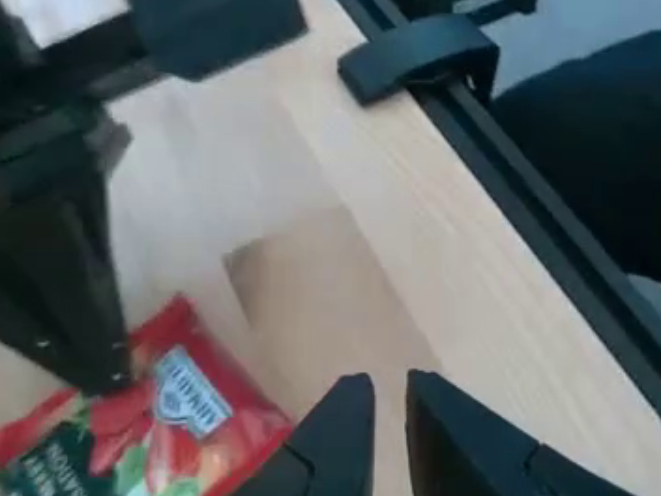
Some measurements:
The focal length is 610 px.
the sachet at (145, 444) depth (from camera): 0.18 m.
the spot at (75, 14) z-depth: 0.30 m.
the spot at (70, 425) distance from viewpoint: 0.18 m.
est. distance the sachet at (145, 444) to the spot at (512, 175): 0.15 m.
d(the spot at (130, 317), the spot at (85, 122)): 0.07 m.
